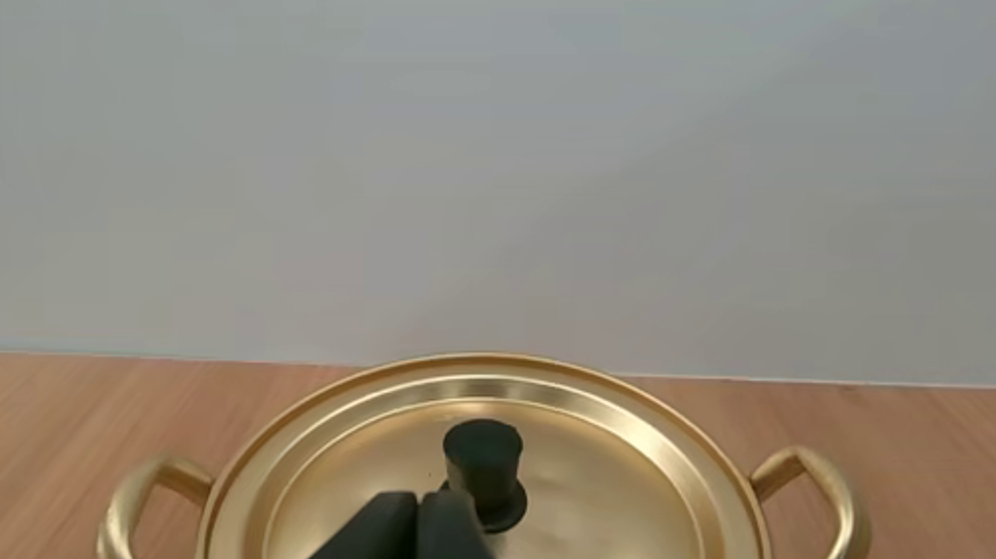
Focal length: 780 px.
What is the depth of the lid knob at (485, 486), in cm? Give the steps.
Real size: about 3.1 cm
Edge pixels: (481, 419), (489, 531)
Size in pixels = sqrt((489 - 481)^2 + (531 - 419)^2) = 112 px
Distance from the camera = focal length * real size / size in pixels = 780 * 3.1 / 112 = 21.6 cm
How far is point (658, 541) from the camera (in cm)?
22.6
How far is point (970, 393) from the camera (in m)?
0.438
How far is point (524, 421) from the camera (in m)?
0.273
